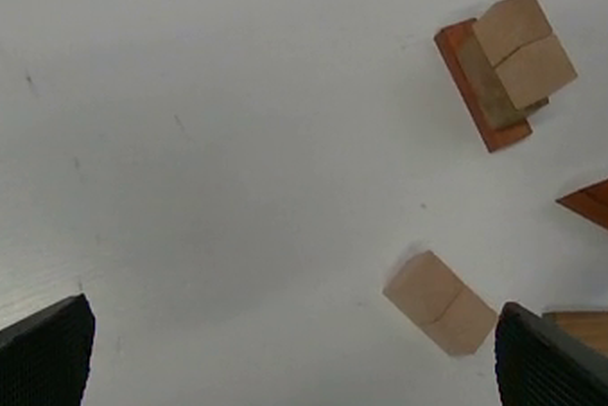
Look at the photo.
Which direction, right or left, gets the dark red-brown triangular wedge over to the wood block tower?
A) right
B) left
B

is the wood block tower down or up from the dark red-brown triangular wedge in the frame
A) up
B) down
A

